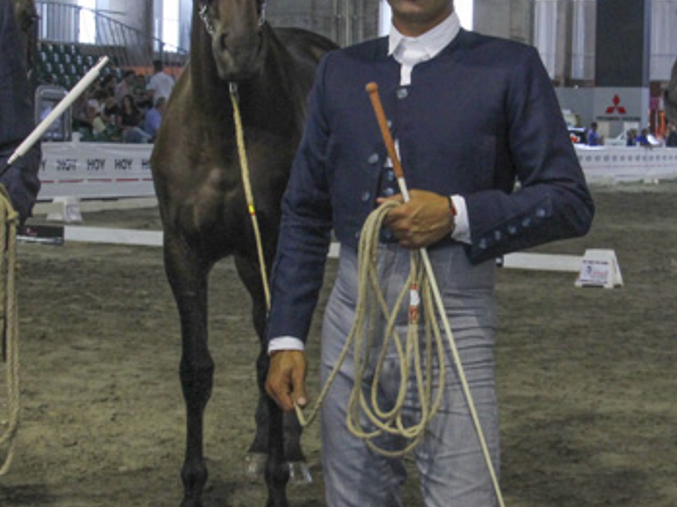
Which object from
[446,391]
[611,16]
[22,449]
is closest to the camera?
[446,391]

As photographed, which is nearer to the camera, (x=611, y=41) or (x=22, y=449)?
(x=22, y=449)

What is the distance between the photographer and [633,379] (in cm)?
706

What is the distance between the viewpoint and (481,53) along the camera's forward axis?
8.95 feet

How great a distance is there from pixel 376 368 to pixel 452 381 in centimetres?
16

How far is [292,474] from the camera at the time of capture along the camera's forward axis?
5178mm

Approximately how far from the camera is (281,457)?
4422 mm

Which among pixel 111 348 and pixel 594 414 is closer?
pixel 594 414

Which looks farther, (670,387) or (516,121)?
(670,387)

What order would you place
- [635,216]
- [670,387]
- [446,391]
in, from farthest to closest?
[635,216]
[670,387]
[446,391]

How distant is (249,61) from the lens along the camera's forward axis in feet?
14.2

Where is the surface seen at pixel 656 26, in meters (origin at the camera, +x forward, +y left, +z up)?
(48.52, -11.49, 8.21)

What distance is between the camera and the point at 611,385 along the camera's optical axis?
22.6 ft

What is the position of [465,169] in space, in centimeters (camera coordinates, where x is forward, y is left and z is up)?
(269, -25, 17)

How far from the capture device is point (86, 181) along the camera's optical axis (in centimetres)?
1740

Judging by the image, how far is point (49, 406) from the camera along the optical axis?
247 inches

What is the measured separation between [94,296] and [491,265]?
23.3ft

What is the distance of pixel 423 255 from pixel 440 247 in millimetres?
71

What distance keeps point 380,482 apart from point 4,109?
1093mm

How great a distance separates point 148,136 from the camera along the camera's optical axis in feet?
68.6

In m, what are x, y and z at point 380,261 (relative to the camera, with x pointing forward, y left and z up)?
(2.71, -0.08, -0.02)

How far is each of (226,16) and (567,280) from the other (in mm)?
6952

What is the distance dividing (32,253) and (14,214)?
9.41 metres
